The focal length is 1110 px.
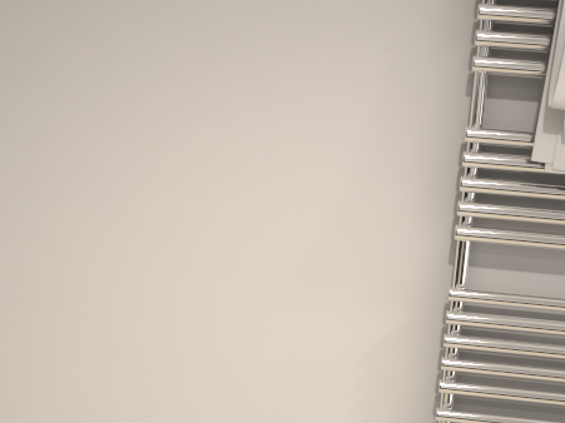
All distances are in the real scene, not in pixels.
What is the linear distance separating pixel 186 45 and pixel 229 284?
0.36m

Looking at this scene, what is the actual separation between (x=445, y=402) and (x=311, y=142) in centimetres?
42

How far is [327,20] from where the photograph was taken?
1.54m

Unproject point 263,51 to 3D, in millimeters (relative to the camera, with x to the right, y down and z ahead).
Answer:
(-27, -224, 1553)

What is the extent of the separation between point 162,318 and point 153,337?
3 centimetres

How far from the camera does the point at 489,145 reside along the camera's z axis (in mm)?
1552

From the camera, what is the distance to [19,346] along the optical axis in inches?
66.7

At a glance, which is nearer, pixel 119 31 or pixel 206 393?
pixel 119 31

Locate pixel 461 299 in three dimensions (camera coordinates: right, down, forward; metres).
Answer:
(0.25, 0.12, 1.56)

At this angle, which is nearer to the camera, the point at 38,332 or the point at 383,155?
the point at 383,155

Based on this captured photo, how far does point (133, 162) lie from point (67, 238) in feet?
0.52

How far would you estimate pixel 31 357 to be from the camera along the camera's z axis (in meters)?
1.70

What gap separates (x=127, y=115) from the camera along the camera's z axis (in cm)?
159

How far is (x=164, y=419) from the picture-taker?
5.57ft

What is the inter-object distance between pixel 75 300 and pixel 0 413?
0.74 ft

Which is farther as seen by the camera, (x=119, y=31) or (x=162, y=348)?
(x=162, y=348)

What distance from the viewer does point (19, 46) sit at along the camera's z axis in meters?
1.59

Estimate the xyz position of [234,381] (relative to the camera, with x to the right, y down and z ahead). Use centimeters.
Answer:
(-7, 25, 167)

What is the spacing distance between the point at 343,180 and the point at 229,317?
268 millimetres

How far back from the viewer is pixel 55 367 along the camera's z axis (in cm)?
170

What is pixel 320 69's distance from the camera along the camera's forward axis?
1550mm
